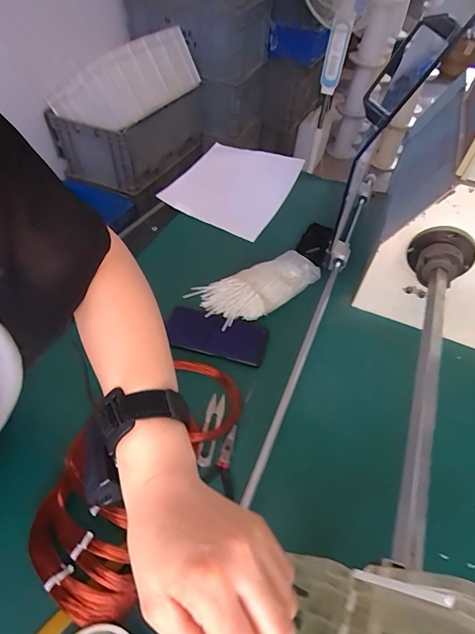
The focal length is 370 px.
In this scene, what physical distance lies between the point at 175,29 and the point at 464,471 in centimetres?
189.5

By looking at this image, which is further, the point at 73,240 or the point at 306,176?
the point at 306,176

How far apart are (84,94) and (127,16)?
59.0 cm

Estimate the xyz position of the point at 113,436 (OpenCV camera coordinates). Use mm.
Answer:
(-87, 83, 257)

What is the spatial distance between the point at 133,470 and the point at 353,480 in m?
0.643

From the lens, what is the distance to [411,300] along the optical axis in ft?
2.017

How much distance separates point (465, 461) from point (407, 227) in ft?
1.544

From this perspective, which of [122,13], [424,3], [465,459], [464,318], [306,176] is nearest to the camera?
[464,318]

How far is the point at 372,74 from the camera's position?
2303 millimetres

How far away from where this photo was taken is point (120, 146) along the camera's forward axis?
1536 millimetres

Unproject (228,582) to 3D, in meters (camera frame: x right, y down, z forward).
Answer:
(-0.004, 0.132, 0.184)

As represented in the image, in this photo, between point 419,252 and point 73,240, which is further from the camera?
point 419,252

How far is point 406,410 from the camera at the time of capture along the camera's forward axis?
71.3 cm

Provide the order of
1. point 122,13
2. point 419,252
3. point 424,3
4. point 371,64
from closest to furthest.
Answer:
point 419,252, point 122,13, point 424,3, point 371,64

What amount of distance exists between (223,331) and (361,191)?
0.499 meters

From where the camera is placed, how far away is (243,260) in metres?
0.756

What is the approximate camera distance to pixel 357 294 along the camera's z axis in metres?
0.661

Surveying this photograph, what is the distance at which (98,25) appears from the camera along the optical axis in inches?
67.19

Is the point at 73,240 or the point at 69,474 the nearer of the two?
the point at 73,240

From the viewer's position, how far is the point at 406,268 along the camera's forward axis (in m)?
0.576

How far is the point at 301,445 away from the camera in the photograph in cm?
80.3

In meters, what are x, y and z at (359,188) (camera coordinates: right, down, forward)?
(0.279, -0.294, 0.848)

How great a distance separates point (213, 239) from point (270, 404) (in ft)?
1.229
